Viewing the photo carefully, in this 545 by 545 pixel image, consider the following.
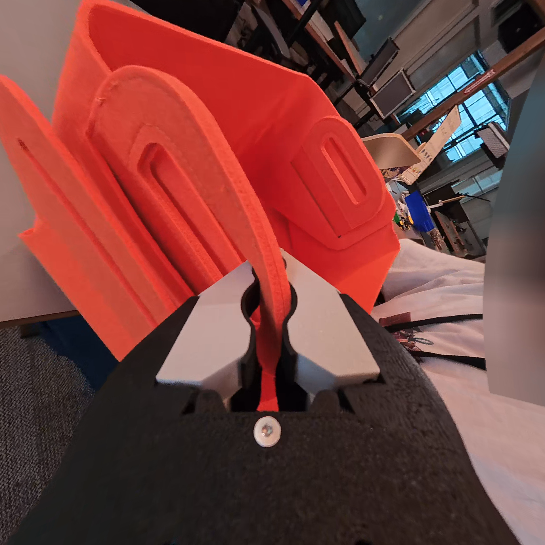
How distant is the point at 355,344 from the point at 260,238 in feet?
0.181

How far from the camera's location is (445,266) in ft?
1.333

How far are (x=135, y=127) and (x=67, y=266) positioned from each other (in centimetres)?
13.2

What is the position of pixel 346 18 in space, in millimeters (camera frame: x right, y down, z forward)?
(836, -2855, 2574)

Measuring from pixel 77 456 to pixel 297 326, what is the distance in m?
0.063

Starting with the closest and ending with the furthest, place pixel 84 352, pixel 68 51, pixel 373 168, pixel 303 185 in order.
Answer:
pixel 68 51 → pixel 373 168 → pixel 303 185 → pixel 84 352

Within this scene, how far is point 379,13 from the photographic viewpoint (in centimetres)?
377.2

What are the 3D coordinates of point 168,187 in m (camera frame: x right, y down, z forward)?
(-0.057, -0.046, 0.124)

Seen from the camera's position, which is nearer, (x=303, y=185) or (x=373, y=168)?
(x=373, y=168)

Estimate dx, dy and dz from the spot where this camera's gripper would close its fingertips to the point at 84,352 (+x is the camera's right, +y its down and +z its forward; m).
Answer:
(-0.344, 0.161, 0.266)

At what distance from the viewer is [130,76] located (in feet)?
0.312

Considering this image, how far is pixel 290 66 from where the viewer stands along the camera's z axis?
316.2cm

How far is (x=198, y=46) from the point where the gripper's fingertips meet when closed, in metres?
0.154

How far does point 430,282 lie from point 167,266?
43.7 cm

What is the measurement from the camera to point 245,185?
96 millimetres

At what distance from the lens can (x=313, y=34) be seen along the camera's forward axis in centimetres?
172.7

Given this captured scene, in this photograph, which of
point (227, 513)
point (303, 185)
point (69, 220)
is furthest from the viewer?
point (303, 185)

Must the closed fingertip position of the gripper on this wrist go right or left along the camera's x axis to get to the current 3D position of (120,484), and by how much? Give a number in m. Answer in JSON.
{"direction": "left", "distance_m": 0.028}

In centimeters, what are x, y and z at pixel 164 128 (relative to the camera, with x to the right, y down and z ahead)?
(-4.8, -6.3, 10.1)

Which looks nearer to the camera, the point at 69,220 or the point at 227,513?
the point at 227,513

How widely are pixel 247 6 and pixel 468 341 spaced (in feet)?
15.745

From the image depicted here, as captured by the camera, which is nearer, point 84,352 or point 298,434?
point 298,434

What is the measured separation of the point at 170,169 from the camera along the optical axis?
0.388ft

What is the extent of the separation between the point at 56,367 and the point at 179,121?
3.268 ft

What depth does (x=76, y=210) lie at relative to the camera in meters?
0.139

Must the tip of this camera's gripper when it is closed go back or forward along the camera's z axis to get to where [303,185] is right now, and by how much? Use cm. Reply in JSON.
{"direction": "forward", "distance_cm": 18.6}

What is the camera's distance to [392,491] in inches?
1.64
